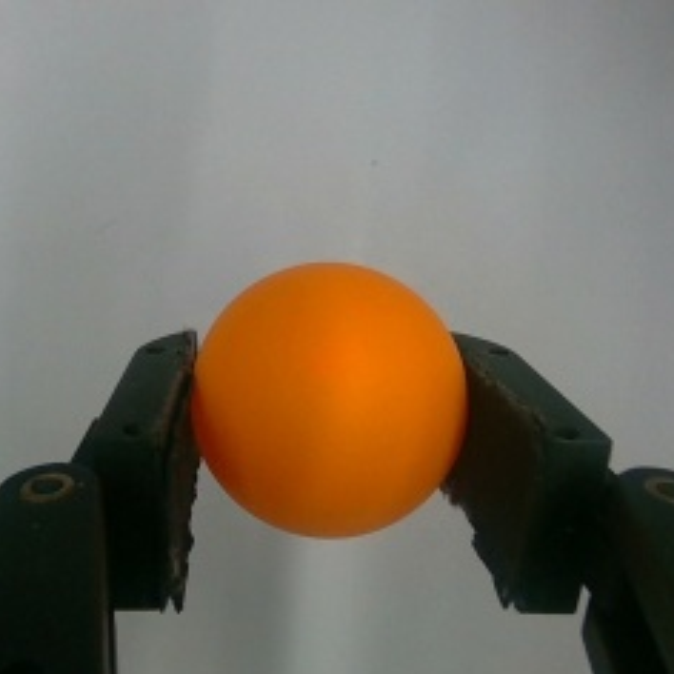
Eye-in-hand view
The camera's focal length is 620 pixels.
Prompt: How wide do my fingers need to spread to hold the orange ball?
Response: 35mm

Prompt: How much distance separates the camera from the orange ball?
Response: 72mm

